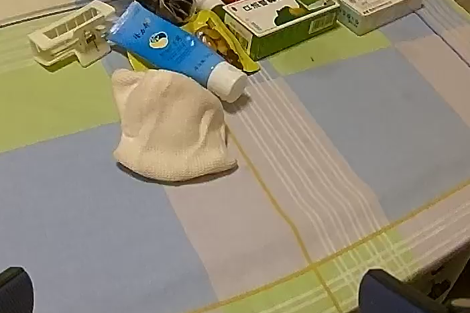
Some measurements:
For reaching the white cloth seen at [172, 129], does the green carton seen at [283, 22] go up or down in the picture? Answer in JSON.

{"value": "down"}

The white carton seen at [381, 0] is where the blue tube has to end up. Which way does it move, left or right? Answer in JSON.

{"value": "right"}

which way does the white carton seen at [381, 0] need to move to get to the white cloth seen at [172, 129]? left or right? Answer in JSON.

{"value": "left"}

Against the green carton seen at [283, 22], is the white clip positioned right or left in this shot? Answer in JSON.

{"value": "left"}

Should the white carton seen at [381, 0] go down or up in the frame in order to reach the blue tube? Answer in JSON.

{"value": "down"}

